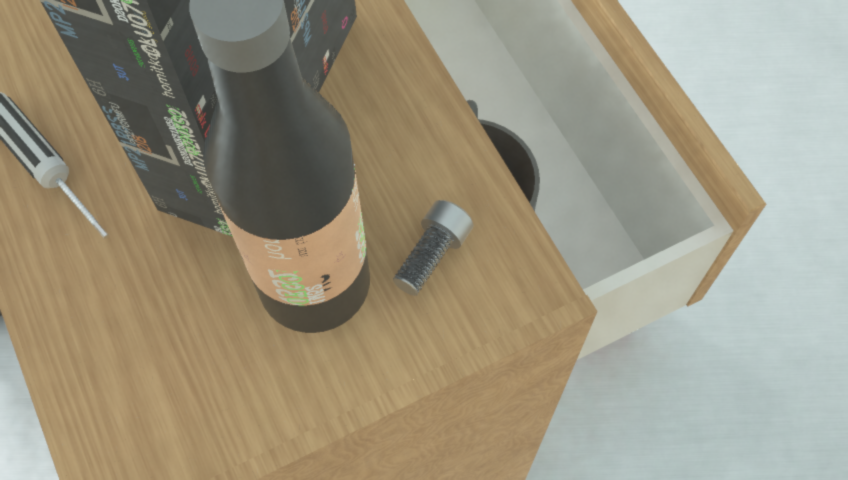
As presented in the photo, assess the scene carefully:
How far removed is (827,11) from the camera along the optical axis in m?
1.214

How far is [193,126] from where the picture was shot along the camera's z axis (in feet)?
1.411

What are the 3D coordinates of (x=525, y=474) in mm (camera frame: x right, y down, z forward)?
(91, 210, 888)

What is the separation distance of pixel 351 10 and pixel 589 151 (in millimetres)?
220

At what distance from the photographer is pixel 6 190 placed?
0.551 m

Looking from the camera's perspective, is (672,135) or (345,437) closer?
(345,437)

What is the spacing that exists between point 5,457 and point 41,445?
0.036 meters

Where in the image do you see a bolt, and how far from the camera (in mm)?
(433,244), 514 mm

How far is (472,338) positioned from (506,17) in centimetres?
32.8

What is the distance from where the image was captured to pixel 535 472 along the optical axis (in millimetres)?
980

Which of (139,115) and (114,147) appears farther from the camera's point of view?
(114,147)

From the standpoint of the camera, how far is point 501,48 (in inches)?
30.81

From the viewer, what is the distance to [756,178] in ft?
3.666

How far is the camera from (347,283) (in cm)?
47.8

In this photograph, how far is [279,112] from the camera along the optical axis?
352 mm

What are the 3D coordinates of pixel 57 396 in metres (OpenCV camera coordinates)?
(-0.186, 0.079, 0.501)

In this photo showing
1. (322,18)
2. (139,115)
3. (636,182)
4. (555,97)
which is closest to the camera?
(139,115)

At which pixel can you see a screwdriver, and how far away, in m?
(37, 153), 0.540 m

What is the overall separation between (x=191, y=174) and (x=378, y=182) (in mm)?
113
